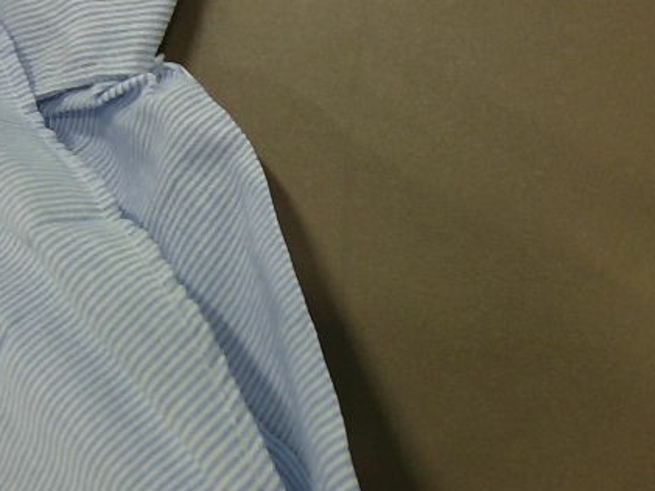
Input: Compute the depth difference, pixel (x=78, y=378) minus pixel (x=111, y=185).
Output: -0.041 m
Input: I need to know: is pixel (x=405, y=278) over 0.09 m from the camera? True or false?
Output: True
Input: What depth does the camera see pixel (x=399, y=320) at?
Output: 0.205 m
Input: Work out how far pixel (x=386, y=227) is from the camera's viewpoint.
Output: 0.210 m
